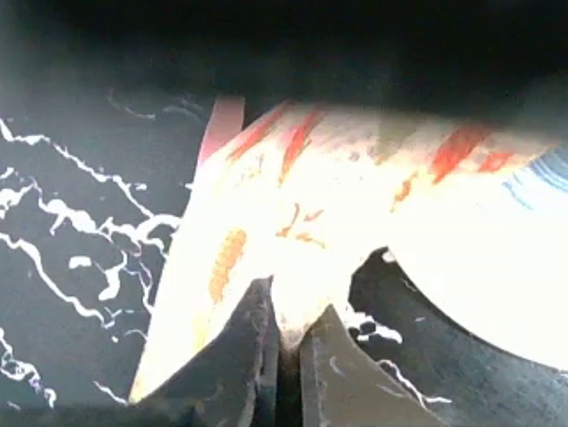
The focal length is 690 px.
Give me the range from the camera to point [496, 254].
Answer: 27.1 centimetres
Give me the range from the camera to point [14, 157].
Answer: 35.2 centimetres
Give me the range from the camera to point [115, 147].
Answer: 33.7 centimetres
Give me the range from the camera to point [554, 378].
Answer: 27.0 centimetres
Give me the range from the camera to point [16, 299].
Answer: 34.3 centimetres
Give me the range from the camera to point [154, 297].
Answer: 32.2 centimetres
